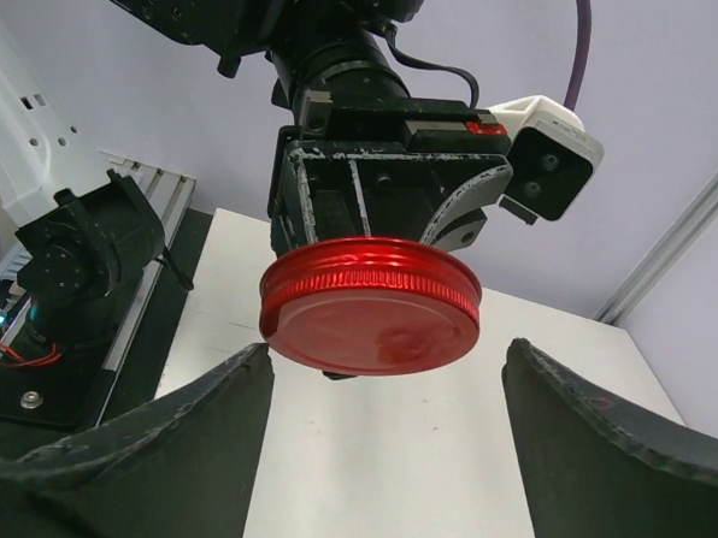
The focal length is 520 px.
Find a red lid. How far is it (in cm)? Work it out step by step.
Position in the image: (369, 297)
Opposite edges: (262, 306), (477, 306)
Apparent size = 477 - 262 = 215 px
Real size: about 5.4 cm
Distance = focal length * real size / apparent size = 520 * 5.4 / 215 = 13.1 cm
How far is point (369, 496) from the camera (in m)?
0.45
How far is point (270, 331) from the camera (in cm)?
13.3
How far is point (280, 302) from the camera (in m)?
0.12
